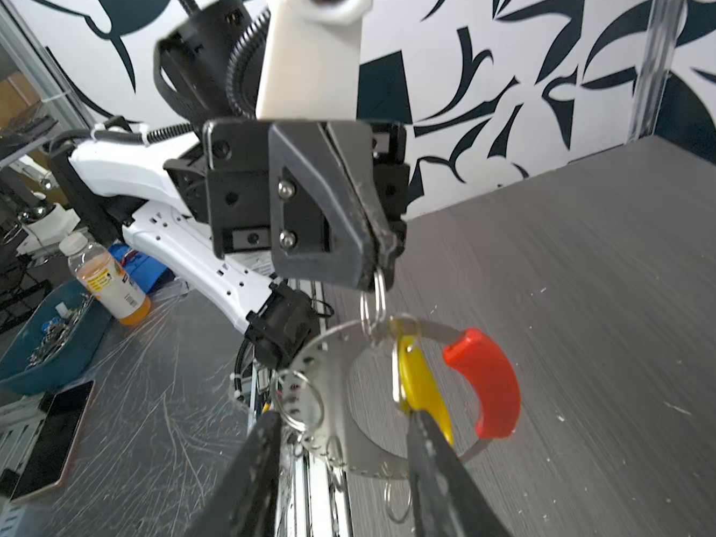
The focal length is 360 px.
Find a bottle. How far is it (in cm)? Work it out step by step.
Pixel: (95, 266)
Edge pixels: (66, 237), (143, 317)
Size in the image = sqrt((143 - 66)**2 + (317 - 237)**2) = 111 px
Physical size ~ 19.9 cm
Depth = focal length * physical size / size in the image = 360 * 19.9 / 111 = 64.5 cm
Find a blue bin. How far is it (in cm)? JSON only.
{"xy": [16, 376], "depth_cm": 61.1}
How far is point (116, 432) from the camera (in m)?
0.558
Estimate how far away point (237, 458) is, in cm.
7.8
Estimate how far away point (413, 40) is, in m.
0.626
